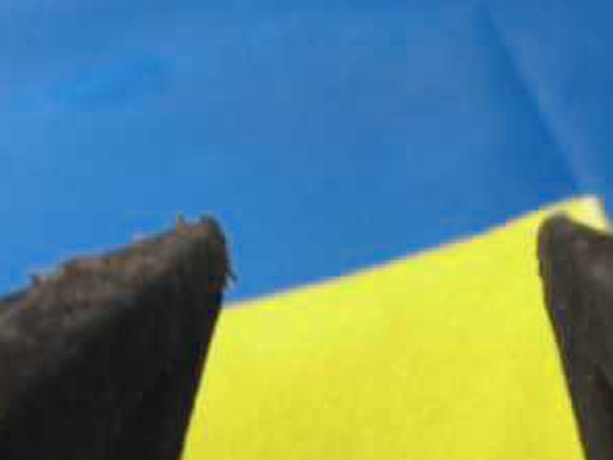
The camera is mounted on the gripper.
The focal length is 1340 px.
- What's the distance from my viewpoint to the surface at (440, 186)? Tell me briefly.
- Roughly 46.8 centimeters.
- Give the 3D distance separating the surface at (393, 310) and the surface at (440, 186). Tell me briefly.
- approx 6.0 centimeters
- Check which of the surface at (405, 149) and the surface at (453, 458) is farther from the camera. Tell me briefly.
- Probably the surface at (405, 149).
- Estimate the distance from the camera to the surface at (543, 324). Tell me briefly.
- About 42.1 centimeters from the camera.
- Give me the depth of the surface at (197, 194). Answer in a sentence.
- I'd say 47.5 centimeters.
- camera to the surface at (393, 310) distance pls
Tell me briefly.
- Approximately 42.8 centimeters.
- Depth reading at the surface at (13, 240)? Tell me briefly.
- 46.8 centimeters.
